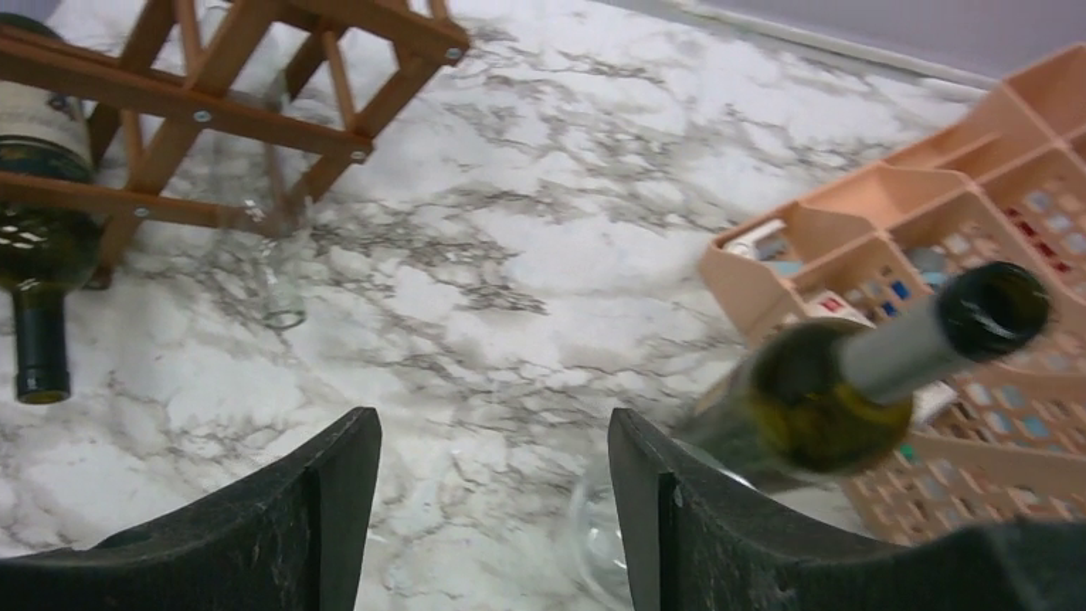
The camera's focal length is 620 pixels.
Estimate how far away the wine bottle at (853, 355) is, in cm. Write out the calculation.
Real span ≈ 5.4 cm
Edge pixels: (823, 317), (908, 423)
Span in the image = √((908 − 823)² + (423 − 317)²) = 136 px
Depth = focal length × real span ÷ span in the image = 620 × 5.4 ÷ 136 = 24.6 cm
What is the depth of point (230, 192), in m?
0.453
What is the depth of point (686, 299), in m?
0.491
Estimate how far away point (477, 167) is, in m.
0.531
